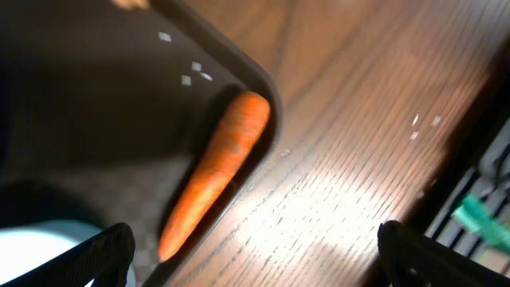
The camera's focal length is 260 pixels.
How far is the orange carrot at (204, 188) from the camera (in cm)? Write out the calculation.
Real span ≈ 13.7 cm
Opposite edges: (162, 260), (259, 95)
Span in pixels = √((259 - 162)² + (260 - 95)²) = 191 px
Depth = focal length · real span / span in pixels = 260 · 13.7 / 191 = 18.6 cm
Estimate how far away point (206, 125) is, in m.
0.200
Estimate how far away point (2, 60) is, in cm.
17.3
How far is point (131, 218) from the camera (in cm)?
19.4
